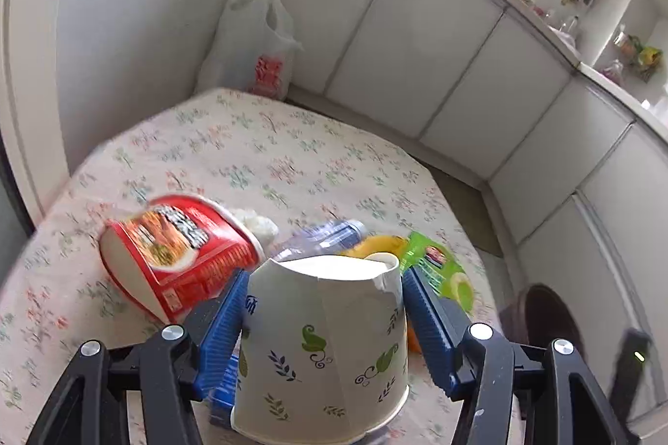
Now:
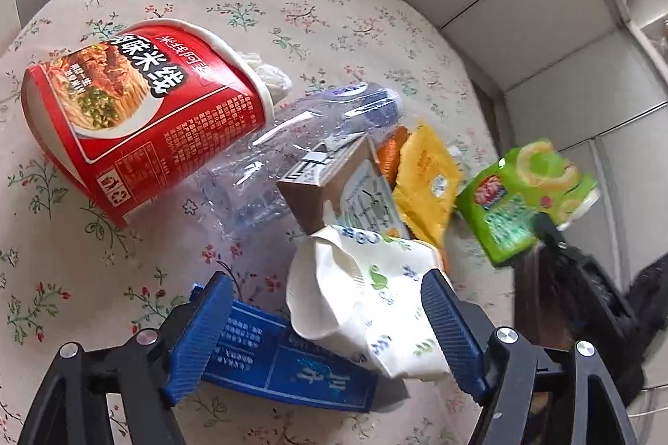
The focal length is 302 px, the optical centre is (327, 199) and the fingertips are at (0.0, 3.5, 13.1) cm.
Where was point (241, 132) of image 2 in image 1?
[245, 267]
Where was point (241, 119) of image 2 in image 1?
[244, 261]
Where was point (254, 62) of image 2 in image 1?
[251, 217]
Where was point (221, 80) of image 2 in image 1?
[229, 237]
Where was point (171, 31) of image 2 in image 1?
[194, 204]
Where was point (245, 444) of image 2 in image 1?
out of view
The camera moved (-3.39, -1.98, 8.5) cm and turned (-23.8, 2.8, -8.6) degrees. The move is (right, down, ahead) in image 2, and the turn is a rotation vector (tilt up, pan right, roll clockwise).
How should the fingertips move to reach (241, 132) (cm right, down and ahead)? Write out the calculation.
Same point in image 1: (245, 267)
Lens distortion: too large to triangulate
Depth ≈ 13.0 cm
Right of the camera ≈ -3.9 cm
Down from the camera ≈ -3.0 cm
From the fingertips = (right, down, depth) − fingertips = (-3.9, -3.0, 13.0) − (0.0, 3.5, 13.1) = (-3.9, -6.5, -0.1) cm
Is that point where the fingertips would close? no
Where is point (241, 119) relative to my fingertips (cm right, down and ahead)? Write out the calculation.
Same point in image 1: (244, 261)
Lens distortion: too large to triangulate
Depth ≈ 12.5 cm
Right of the camera ≈ -3.8 cm
Down from the camera ≈ -3.5 cm
From the fingertips = (right, down, depth) − fingertips = (-3.8, -3.5, 12.5) − (0.0, 3.5, 13.1) = (-3.8, -7.0, -0.6) cm
Is that point where the fingertips would close? no
